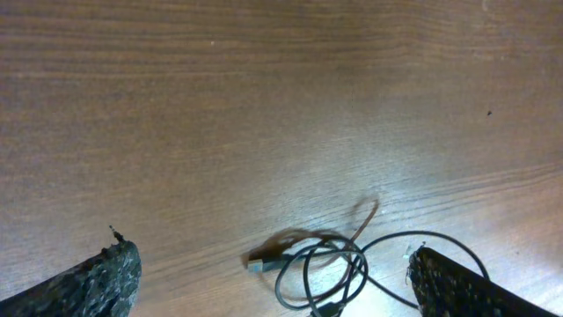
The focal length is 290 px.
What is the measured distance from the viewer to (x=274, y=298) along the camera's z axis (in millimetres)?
274

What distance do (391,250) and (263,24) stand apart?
0.878 feet

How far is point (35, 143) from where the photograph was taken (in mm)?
175

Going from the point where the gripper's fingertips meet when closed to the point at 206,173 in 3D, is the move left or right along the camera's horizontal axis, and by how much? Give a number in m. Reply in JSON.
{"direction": "left", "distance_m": 0.057}

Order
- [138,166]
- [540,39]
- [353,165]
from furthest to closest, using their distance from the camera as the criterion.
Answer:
[540,39]
[353,165]
[138,166]

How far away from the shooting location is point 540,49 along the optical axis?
33.1 centimetres

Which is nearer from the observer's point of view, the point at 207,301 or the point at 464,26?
the point at 207,301

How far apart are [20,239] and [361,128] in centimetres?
26.8

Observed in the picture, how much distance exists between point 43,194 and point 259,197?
14.7 centimetres

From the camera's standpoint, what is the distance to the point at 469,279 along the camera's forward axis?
7.2 centimetres

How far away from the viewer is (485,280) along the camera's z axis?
0.233 feet

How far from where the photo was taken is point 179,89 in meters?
0.20

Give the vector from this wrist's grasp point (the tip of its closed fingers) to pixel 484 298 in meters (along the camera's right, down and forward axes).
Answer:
(0.048, -0.001, -0.030)

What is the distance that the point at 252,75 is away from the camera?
0.21 m

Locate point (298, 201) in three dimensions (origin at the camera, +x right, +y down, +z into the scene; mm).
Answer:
(15, 38, 257)

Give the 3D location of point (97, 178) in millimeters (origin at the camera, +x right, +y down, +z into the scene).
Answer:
(-126, 13, 192)

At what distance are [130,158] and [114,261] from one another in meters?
0.13

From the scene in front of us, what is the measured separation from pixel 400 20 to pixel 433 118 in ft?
0.34

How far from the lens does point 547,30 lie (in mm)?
328

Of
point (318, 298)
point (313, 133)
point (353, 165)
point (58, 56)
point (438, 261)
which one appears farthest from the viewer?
point (318, 298)

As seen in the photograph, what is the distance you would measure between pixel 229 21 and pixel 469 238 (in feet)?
1.26

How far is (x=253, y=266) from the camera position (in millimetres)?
253

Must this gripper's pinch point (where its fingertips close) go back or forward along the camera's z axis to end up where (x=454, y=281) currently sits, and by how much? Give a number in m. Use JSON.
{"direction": "back", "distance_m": 0.019}

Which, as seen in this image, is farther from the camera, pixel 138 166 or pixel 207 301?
pixel 207 301

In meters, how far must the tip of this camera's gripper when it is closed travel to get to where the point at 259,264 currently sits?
0.17

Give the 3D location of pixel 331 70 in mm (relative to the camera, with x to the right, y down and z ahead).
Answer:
(41, -74, 238)

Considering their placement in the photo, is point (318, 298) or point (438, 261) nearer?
point (438, 261)
